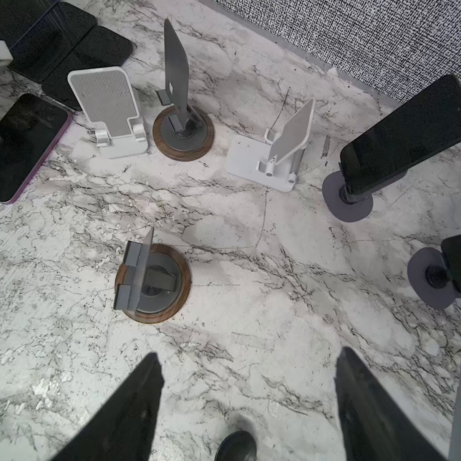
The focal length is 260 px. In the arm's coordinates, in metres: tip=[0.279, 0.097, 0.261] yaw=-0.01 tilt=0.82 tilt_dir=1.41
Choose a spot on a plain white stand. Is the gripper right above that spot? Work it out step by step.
Plain white stand: pixel (132, 145)
Spot straight below the gripper: (207, 333)
Error right in the picture ≈ -0.117 m
Error up in the picture ≈ 0.242 m
Picture right, in the arm's axes = (cos(yaw), sin(yaw)) = (cos(-0.01), sin(-0.01)) = (1.000, -0.010)
Picture up, in the arm's axes = (-sin(yaw), cos(yaw)) = (0.010, 1.000)
Move = error right × picture right + error up × picture up = -0.117 × (1.000, -0.010) + 0.242 × (0.010, 1.000) = (-0.115, 0.243) m
New position = tip + move = (0.279, 0.097) + (-0.115, 0.243) = (0.164, 0.340) m
Distance to move = √((-0.115)² + 0.243²) = 0.269 m
Lined up (within 0.02 m)? 0.269 ≥ 0.02, so no
